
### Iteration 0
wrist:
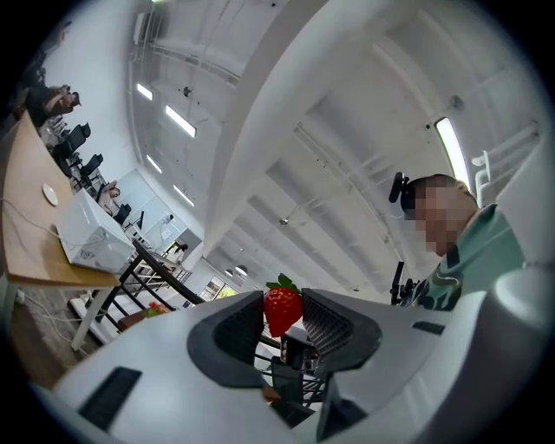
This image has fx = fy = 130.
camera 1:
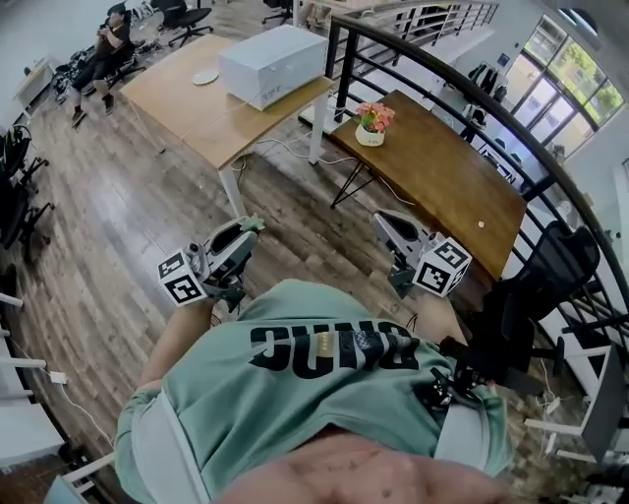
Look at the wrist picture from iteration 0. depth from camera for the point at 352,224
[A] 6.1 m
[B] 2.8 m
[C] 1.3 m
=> B
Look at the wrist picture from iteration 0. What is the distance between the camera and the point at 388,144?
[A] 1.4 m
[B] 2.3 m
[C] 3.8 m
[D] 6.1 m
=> A

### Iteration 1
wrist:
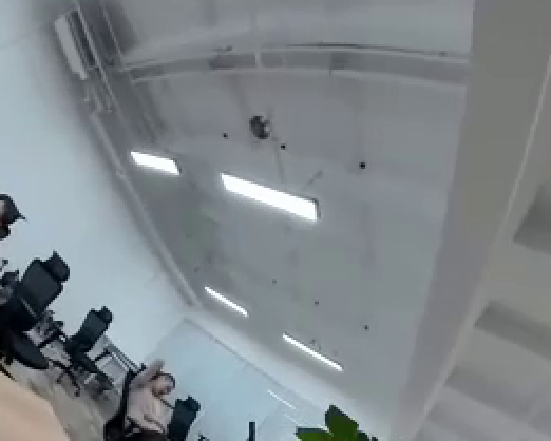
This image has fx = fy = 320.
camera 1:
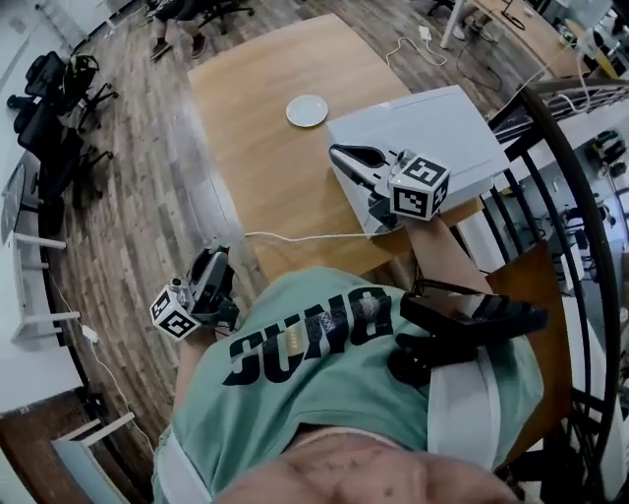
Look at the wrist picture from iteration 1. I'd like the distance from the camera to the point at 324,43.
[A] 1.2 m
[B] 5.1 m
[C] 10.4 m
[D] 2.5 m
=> D
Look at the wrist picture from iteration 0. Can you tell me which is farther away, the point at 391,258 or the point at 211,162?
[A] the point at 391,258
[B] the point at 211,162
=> B
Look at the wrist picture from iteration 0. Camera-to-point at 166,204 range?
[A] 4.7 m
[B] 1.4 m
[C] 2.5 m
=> A
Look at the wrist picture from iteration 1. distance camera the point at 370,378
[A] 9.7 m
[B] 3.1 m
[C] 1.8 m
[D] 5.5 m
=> D
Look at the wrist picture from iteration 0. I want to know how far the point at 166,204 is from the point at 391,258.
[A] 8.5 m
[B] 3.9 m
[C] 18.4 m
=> A
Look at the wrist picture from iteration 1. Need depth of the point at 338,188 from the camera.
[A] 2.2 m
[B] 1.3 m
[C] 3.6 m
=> C
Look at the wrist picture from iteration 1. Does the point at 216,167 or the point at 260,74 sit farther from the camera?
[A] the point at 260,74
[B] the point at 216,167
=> B
